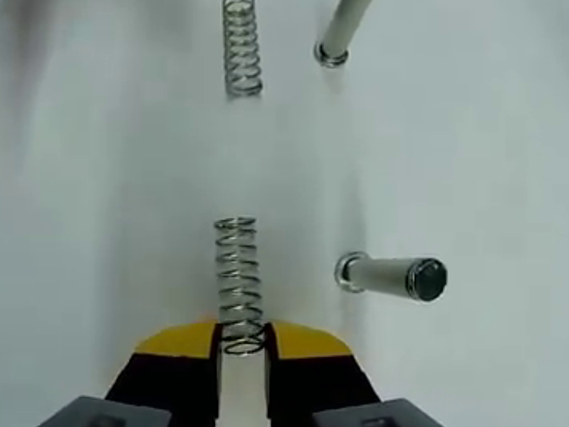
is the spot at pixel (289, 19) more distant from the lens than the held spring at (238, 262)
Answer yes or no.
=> Yes.
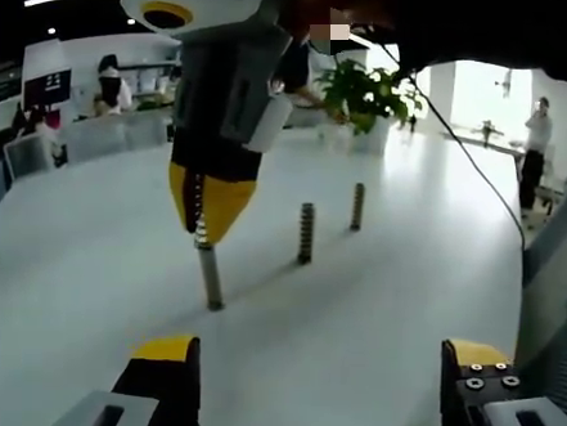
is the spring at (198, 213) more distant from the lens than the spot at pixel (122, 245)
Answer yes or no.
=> No.
